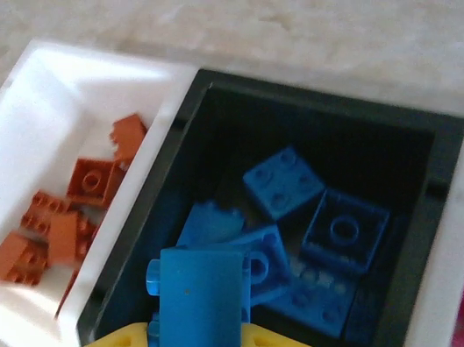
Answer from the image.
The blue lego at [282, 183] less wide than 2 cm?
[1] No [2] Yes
[1] No
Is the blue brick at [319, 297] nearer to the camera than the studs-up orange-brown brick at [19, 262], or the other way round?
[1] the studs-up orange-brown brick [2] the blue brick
[2] the blue brick
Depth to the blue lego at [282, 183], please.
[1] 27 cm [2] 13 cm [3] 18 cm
[3] 18 cm
